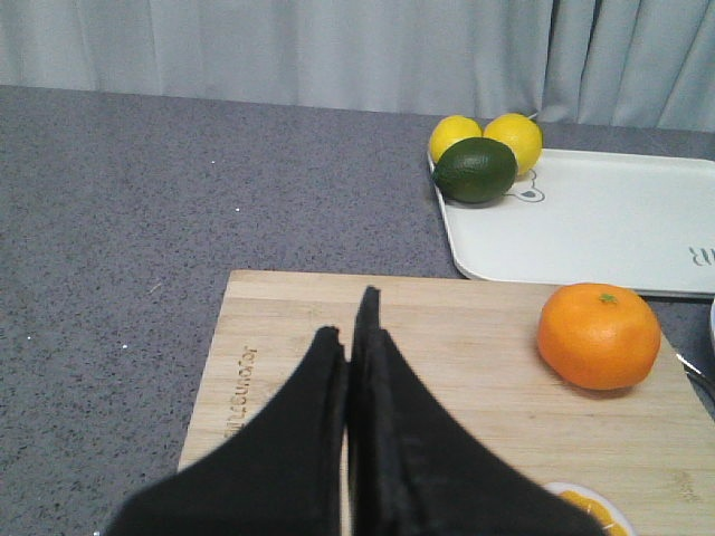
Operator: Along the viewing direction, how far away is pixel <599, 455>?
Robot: Roughly 0.322 m from the viewpoint.
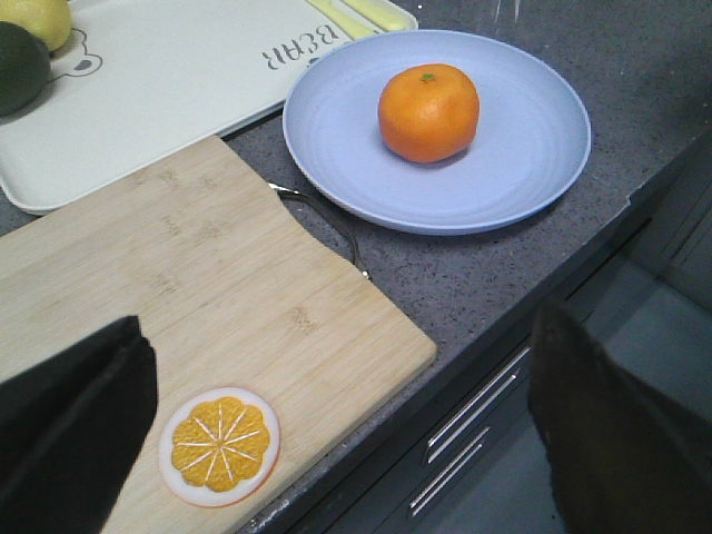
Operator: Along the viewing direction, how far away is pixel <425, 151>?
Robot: Roughly 0.384 m from the viewpoint.
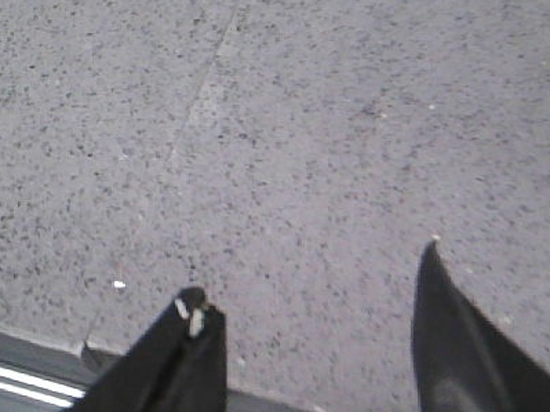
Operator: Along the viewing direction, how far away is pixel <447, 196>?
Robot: Roughly 0.316 m from the viewpoint.
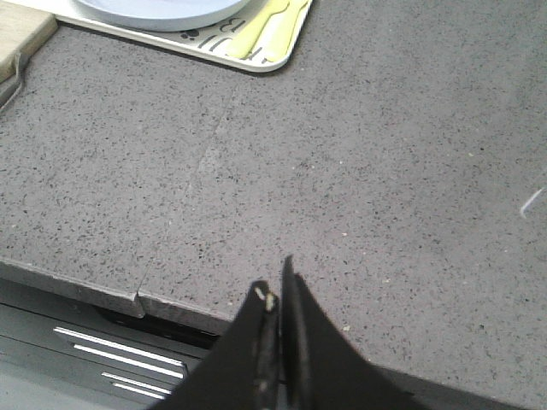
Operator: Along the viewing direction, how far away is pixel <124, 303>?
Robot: Roughly 0.286 m from the viewpoint.
